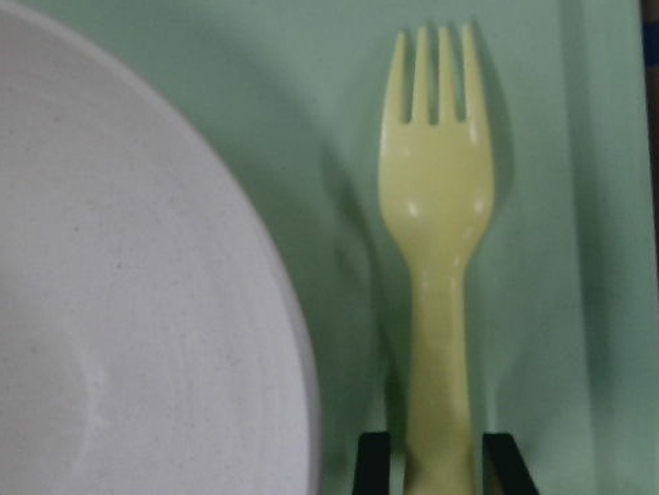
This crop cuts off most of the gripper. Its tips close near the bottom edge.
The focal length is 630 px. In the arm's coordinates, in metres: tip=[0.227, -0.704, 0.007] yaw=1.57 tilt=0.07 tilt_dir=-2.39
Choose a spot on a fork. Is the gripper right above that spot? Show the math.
Fork: at (435, 185)
Going straight down, the gripper lands at: (436, 474)
Gap right in the picture ≈ 0.002 m
Gap up in the picture ≈ 0.073 m
Picture right, in the arm's axes = (cos(yaw), sin(yaw)) = (cos(1.57), sin(1.57)) = (0.001, 1.000)
Picture up, in the arm's axes = (-sin(yaw), cos(yaw)) = (-1.000, 0.001)
Move = gap right × picture right + gap up × picture up = 0.002 × (0.001, 1.000) + 0.073 × (-1.000, 0.001) = (-0.073, 0.002) m
New position = tip + move = (0.227, -0.704) + (-0.073, 0.002) = (0.154, -0.702) m
Distance to move = √((-0.073)² + 0.002²) = 0.073 m
Lined up (within 0.02 m)? 0.073 ≥ 0.02, so no
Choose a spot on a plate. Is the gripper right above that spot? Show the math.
Plate: at (134, 388)
Going straight down, the gripper lands at: (436, 474)
Gap right in the picture ≈ -0.078 m
Gap up in the picture ≈ 0.023 m
Picture right, in the arm's axes = (cos(yaw), sin(yaw)) = (cos(1.57), sin(1.57)) = (0.001, 1.000)
Picture up, in the arm's axes = (-sin(yaw), cos(yaw)) = (-1.000, 0.001)
Move = gap right × picture right + gap up × picture up = -0.078 × (0.001, 1.000) + 0.023 × (-1.000, 0.001) = (-0.023, -0.078) m
New position = tip + move = (0.227, -0.704) + (-0.023, -0.078) = (0.204, -0.782) m
Distance to move = √((-0.023)² + (-0.078)²) = 0.081 m
Lined up (within 0.02 m)? 0.081 ≥ 0.02, so no
